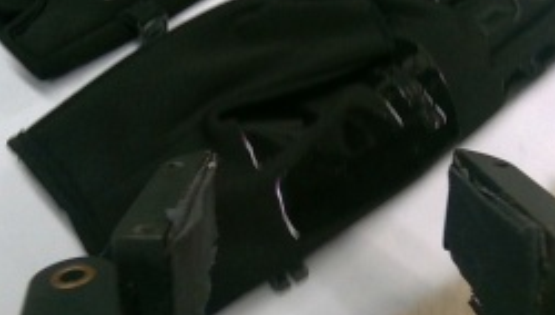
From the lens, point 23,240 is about 0.15 m away.
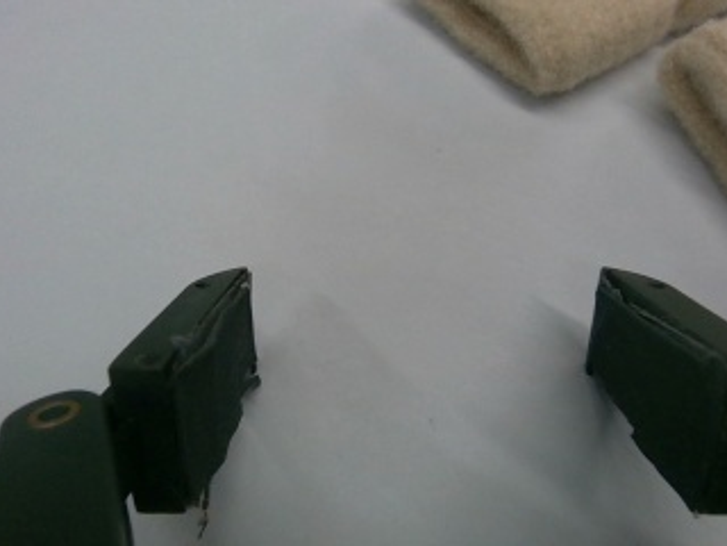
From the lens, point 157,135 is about 0.14 m away.
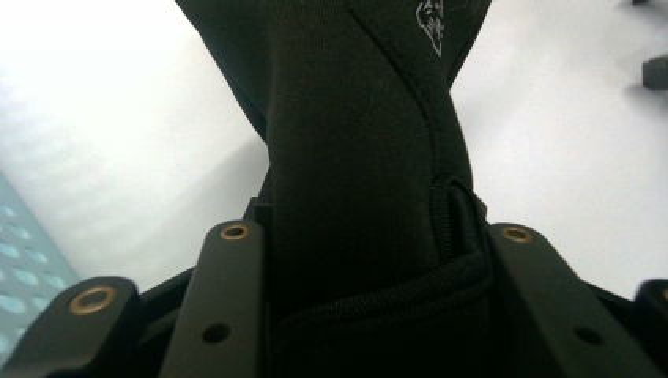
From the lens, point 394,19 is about 0.08 m away.
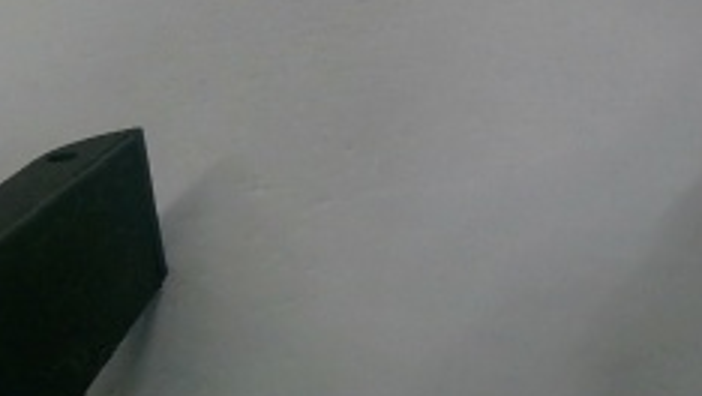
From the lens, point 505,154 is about 0.10 m away.
